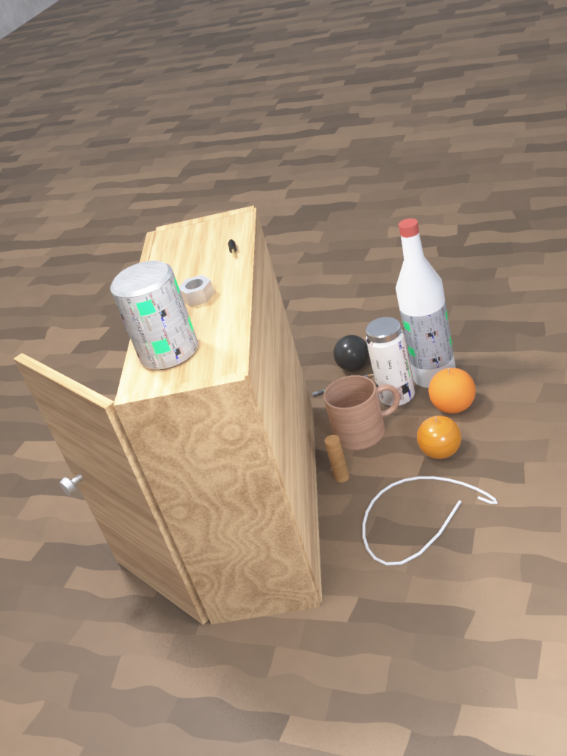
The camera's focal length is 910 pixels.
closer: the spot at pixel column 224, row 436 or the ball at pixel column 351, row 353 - the spot at pixel column 224, row 436
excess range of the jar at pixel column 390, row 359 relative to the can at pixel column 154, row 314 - 46.0 cm
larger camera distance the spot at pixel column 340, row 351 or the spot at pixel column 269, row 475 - the spot at pixel column 340, row 351
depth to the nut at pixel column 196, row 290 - 115.9 cm
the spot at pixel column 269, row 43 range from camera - 342.2 cm
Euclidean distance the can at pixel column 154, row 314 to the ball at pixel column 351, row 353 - 64.6 cm
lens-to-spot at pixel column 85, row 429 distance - 113.0 cm
